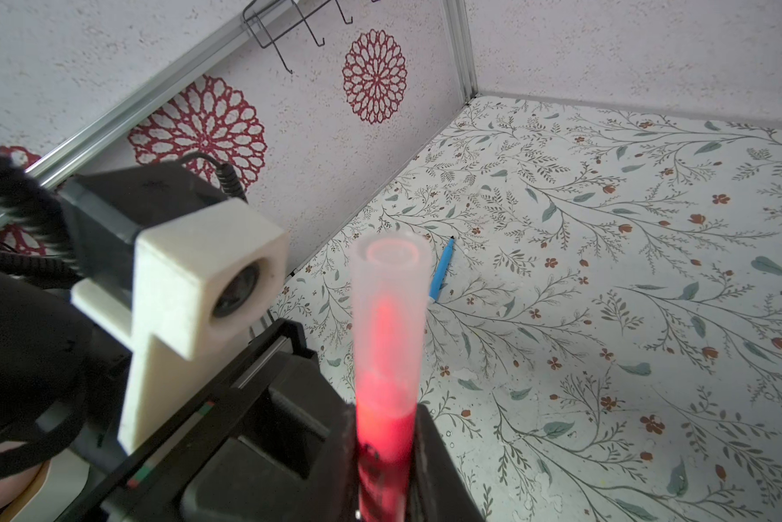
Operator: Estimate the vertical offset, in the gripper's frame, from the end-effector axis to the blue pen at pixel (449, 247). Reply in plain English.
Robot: Move 127 millimetres down.
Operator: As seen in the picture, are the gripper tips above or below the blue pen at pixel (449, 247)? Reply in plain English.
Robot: The gripper tips appear below the blue pen at pixel (449, 247) in the picture.
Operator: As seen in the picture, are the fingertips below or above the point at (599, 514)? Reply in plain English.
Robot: The fingertips appear above the point at (599, 514) in the picture.
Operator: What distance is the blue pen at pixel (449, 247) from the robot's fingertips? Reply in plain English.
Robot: It's 422 millimetres.
